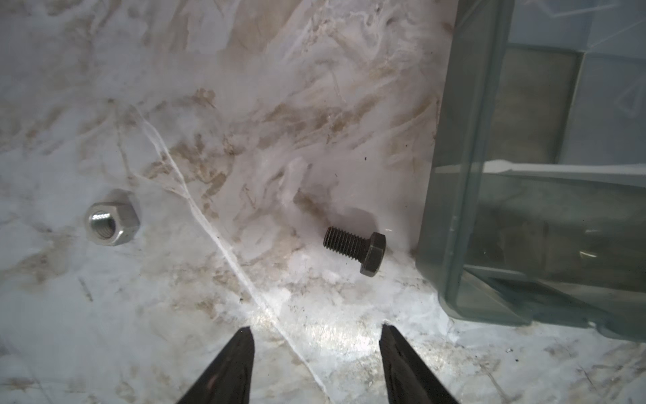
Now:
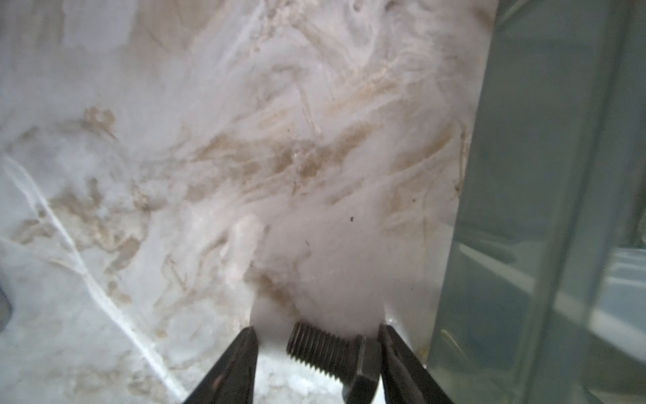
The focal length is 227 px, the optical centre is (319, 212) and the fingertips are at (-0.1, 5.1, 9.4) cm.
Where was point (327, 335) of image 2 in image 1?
[349, 235]
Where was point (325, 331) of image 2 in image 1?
[348, 232]
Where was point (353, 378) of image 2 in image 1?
[367, 253]
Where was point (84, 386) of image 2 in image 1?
[182, 278]
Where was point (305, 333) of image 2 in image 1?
[336, 232]
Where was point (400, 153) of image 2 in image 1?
[397, 115]
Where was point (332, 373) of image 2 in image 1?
[353, 257]
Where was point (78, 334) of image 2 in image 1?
[181, 241]
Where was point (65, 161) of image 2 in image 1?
[181, 123]
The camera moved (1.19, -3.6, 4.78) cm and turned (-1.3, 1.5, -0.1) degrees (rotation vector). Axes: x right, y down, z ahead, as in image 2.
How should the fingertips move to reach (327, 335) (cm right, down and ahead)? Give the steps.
In image 1: (349, 235)
Lens distortion: small
Corrected for the turn = (349, 235) rotated by (1.3, -1.5, 0.1) degrees = (343, 230)
Parallax in y = 230 - 335 = -105 px
Pixels from centre = 230 - 212 = 18 px
Depth = (focal length · move down - pixels from centre · move ahead) / parallax = (227 · (-3.6) - 18 · 4.78) / (-105) = (-817.2 - 86.04) / (-105) = -903.24 / (-105) = 8.6 cm
Right of the camera ≈ 0.3 cm
Down from the camera ≈ 4.4 cm
Offset = (right, down, depth) - fingertips = (0.3, 4.4, 8.6) - (-0.1, 5.1, 9.4) = (0.4, -0.7, -0.8) cm
Would closing now pinch that exact spot? maybe
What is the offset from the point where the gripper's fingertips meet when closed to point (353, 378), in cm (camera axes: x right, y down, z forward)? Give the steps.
In image 1: (367, 253)
Lens distortion: small
Corrected for the turn = (367, 253) rotated by (1.3, -1.5, 0.1) degrees = (361, 248)
Parallax in y = 248 - 378 = -130 px
Pixels from centre = 248 - 212 = 36 px
Depth = (focal length · move down - pixels from centre · move ahead) / parallax = (227 · (-3.6) - 36 · 4.78) / (-130) = (-817.2 - 172.08) / (-130) = -989.28 / (-130) = 7.6 cm
Right of the camera ≈ 1.2 cm
Down from the camera ≈ 5.2 cm
Offset = (right, down, depth) - fingertips = (1.2, 5.2, 7.6) - (-0.1, 5.1, 9.4) = (1.3, 0.1, -1.8) cm
Would closing now pinch that exact spot? yes
